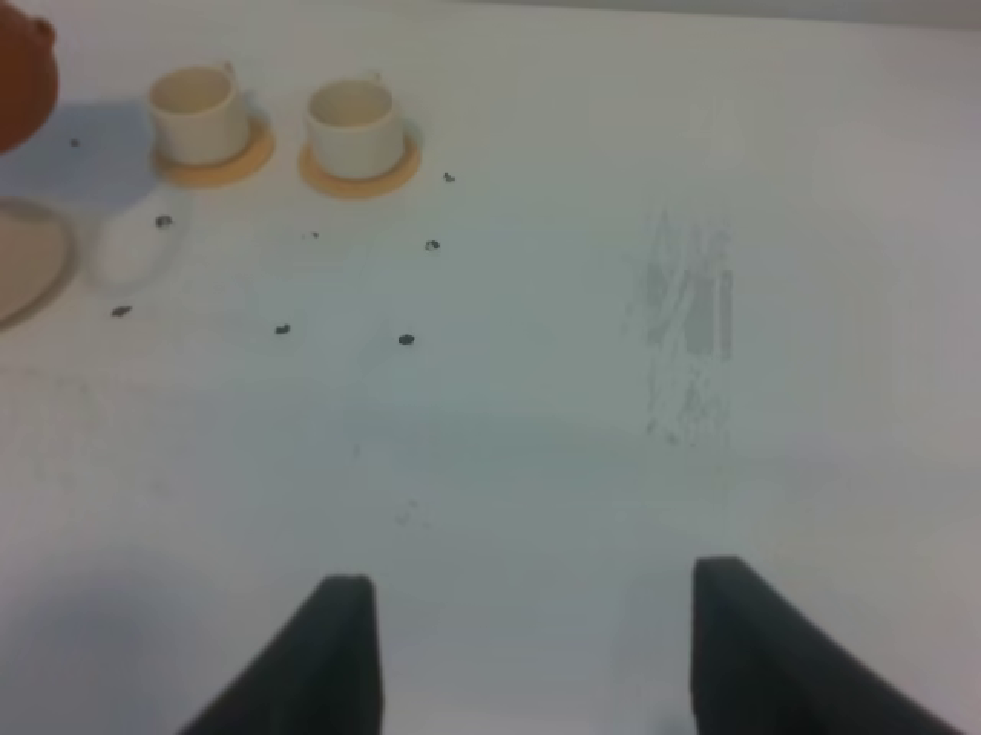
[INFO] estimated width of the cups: 52 mm
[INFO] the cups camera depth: 565 mm
